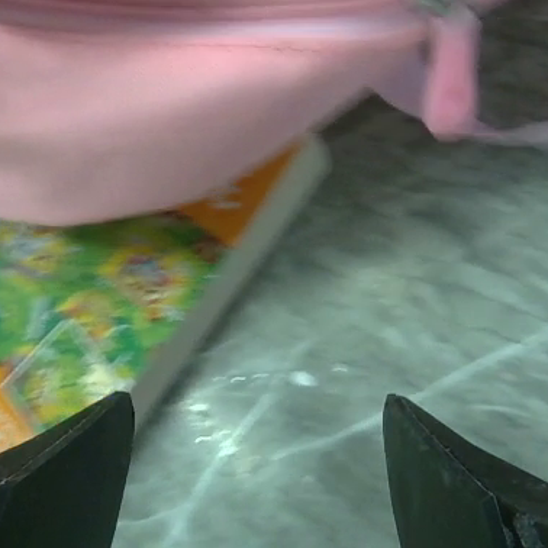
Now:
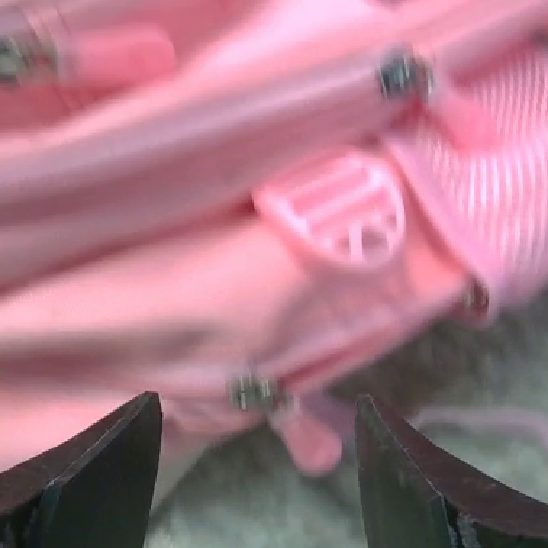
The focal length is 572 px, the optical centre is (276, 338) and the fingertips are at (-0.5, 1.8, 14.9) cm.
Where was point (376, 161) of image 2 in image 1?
out of view
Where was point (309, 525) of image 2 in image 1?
[424, 255]
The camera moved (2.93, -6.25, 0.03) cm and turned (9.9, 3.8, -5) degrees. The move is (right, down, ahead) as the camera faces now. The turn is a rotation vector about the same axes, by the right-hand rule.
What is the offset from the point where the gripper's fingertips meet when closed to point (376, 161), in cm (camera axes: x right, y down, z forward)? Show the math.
Same point in image 1: out of view, so can't triangulate
Estimated depth ≈ 16.3 cm
Right of the camera = (x - centre x) × depth / focal length = (376 - 276) × 16.3 / 572 = 2.8 cm
Down from the camera = (y - centre y) × depth / focal length = (161 - 338) × 16.3 / 572 = -5.0 cm
Offset = (right, down, depth) - fingertips = (2.8, -5.0, 16.3) - (-0.5, 1.8, 14.9) = (3.3, -6.8, 1.4) cm
Between the fingers? no
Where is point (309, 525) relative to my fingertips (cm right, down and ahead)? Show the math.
Same point in image 1: (424, 255)
Lens distortion: small
With the camera's turn undone = (424, 255) rotated by (-9.9, -3.8, 5) degrees = (385, 366)
Parallax in y = 366 - 525 = -159 px
Pixels from centre = 366 - 338 = 28 px
Depth = (focal length × move down - pixels from centre × move ahead) / parallax = (572 × (-6.25) - 28 × 0.03) / (-159) = (-3575 - 0.84) / (-159) = -3575.84 / (-159) = 22.5 cm
Right of the camera = (x - centre x) × depth / focal length = (309 - 276) × 22.5 / 572 = 1.3 cm
Down from the camera = (y - centre y) × depth / focal length = (525 - 338) × 22.5 / 572 = 7.4 cm
Offset = (right, down, depth) - fingertips = (1.3, 7.4, 22.5) - (-0.5, 1.8, 14.9) = (1.8, 5.6, 7.6) cm
Between the fingers? no
